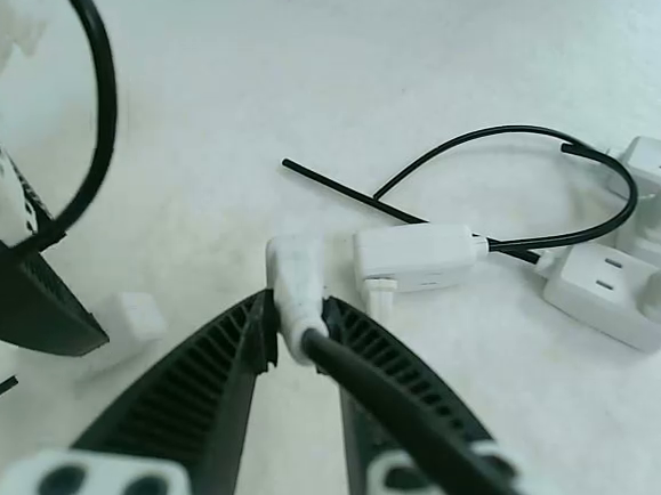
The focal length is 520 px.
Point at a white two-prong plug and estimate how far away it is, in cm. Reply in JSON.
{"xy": [290, 280], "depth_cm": 13.6}
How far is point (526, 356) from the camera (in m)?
0.216
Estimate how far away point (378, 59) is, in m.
0.324
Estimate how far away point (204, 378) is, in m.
0.100
